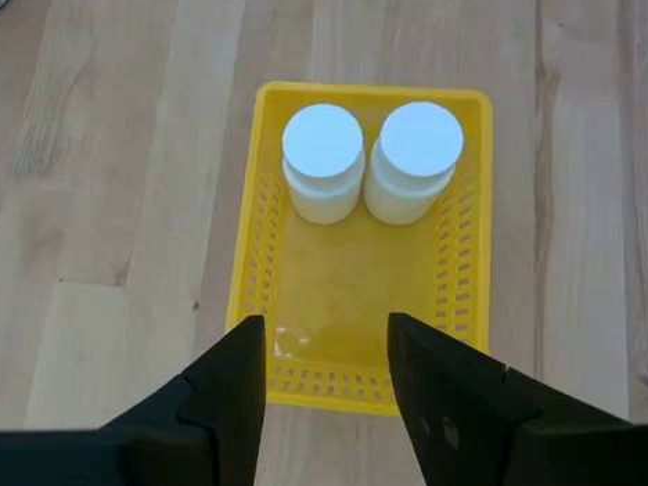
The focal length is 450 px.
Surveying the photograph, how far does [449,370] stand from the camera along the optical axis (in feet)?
0.25

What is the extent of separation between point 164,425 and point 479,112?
0.21 metres

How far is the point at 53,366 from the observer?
0.25 meters

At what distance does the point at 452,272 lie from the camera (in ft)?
0.77

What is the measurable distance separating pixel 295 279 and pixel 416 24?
0.18m

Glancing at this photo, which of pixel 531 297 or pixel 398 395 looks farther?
pixel 531 297

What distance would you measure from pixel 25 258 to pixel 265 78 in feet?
0.62

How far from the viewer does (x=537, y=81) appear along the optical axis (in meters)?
0.29

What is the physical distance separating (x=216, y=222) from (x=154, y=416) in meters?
0.22

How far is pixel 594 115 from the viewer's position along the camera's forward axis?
28.1 cm

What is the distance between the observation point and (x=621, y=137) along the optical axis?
0.910ft

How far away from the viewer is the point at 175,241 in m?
0.26

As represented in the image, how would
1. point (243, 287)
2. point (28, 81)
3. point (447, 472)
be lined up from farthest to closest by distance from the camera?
1. point (28, 81)
2. point (243, 287)
3. point (447, 472)

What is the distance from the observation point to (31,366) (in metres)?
0.25

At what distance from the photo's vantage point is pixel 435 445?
82 mm

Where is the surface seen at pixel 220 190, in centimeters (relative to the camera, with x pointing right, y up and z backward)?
(-6.4, 3.2, -27.1)

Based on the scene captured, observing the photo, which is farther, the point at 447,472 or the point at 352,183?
the point at 352,183

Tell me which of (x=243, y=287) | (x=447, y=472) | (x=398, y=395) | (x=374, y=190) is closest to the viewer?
(x=447, y=472)

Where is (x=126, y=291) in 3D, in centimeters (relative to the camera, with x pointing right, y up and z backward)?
(-11.8, -2.9, -25.7)

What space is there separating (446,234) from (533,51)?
0.14m

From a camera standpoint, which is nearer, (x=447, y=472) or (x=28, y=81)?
(x=447, y=472)

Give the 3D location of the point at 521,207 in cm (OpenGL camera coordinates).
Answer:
(11.2, 2.1, -26.8)
